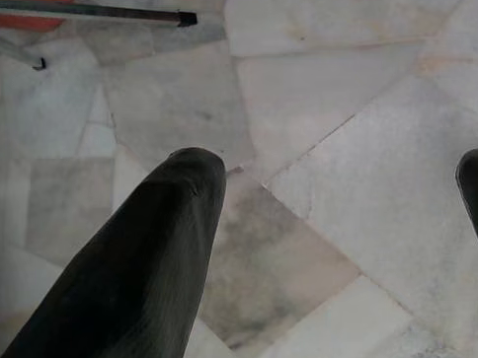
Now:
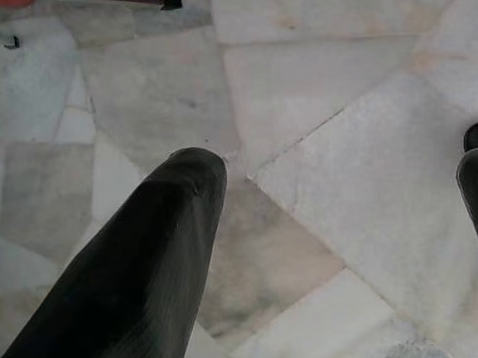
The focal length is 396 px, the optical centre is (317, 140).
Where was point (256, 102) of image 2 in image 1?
[269, 111]
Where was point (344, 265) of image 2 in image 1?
[359, 272]
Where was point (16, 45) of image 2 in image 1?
[43, 66]
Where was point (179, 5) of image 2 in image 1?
[194, 21]
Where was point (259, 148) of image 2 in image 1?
[273, 156]
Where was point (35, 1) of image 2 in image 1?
[60, 24]
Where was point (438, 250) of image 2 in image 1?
[455, 253]
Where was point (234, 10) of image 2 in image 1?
[247, 24]
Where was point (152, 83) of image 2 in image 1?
[169, 97]
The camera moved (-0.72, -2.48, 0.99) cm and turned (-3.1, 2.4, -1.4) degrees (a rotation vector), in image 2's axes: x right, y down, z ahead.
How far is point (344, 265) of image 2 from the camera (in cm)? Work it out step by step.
Same point in image 1: (359, 272)
Lens distortion: small
Corrected for the turn = (359, 272) rotated by (3.1, -2.4, 1.4) degrees = (339, 249)
Shift in y = 249 - 265 = -16 px
Pixels from centre = 249 - 140 = 109 px
Depth = (focal length × move down - pixels from centre × move ahead) / shift = (396 × (-2.48) - 109 × 0.99) / (-16) = (-982.08 - 107.91) / (-16) = -1089.99 / (-16) = 68.1 cm
